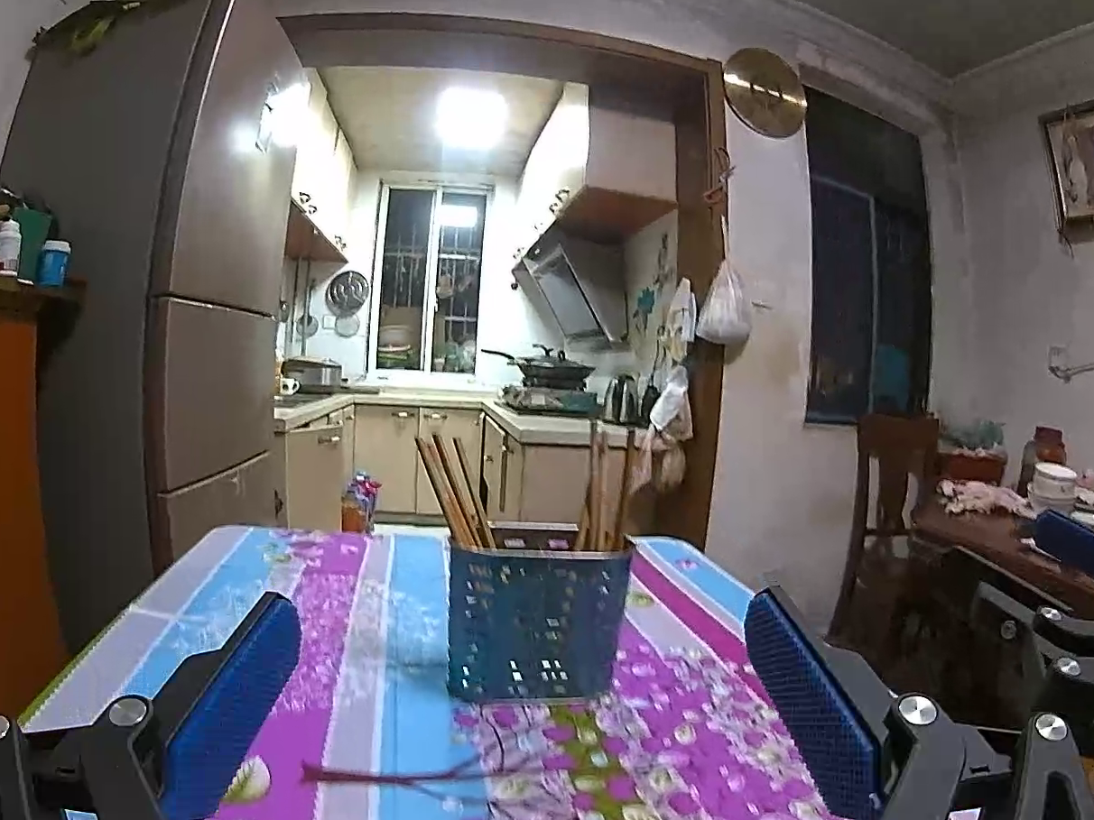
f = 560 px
Looking at the picture, what's the actual width of the blue perforated holder seen at [537, 621], in mm? Tell me briefly. Looks like 140 millimetres.
Find the distance between the blue perforated holder seen at [537, 621] and the camera. I need it in mm. Tell me briefly. Somewhere near 418 millimetres.
